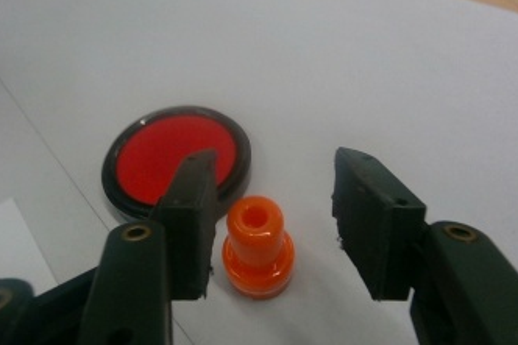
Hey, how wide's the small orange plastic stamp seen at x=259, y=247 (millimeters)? About 25 mm across.
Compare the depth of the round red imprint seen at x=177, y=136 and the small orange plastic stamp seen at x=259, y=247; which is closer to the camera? The small orange plastic stamp, by the look of it.
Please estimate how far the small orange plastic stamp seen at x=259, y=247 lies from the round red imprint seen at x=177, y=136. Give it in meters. Close to 0.08 m.
